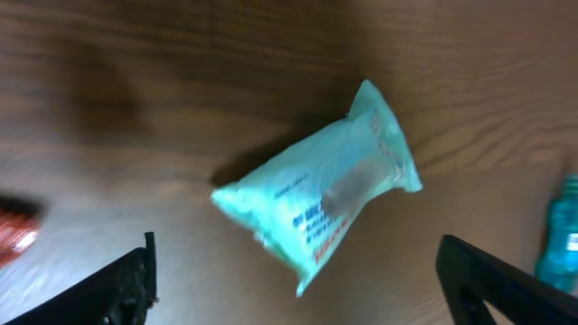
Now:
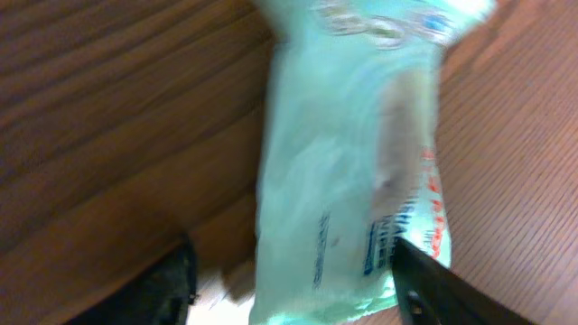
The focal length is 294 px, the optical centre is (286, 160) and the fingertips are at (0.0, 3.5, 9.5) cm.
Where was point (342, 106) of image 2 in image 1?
[348, 150]
